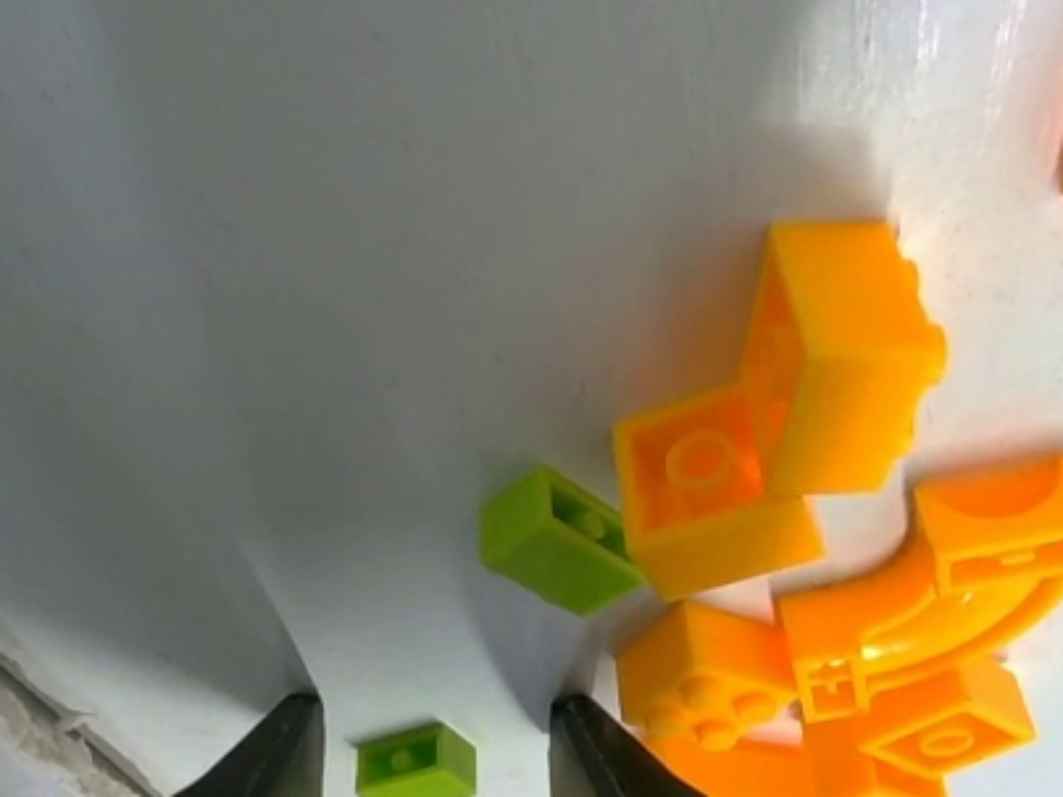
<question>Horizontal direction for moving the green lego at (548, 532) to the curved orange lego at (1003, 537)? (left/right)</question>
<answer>right</answer>
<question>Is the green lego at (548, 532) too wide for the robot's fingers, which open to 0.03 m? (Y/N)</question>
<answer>N</answer>
